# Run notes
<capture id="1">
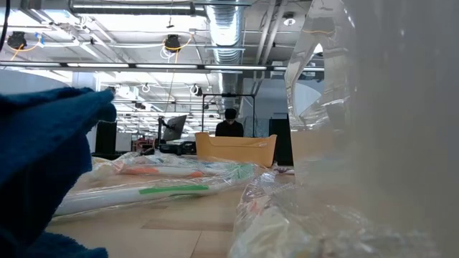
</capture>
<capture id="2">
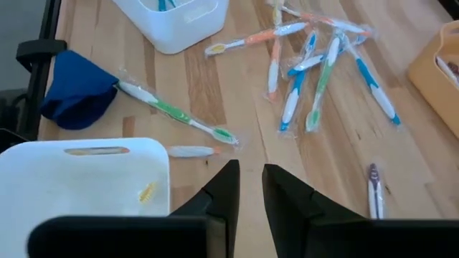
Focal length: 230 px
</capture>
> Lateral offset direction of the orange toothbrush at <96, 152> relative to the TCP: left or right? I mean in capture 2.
left
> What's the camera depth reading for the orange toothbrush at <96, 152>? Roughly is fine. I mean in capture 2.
0.22 meters
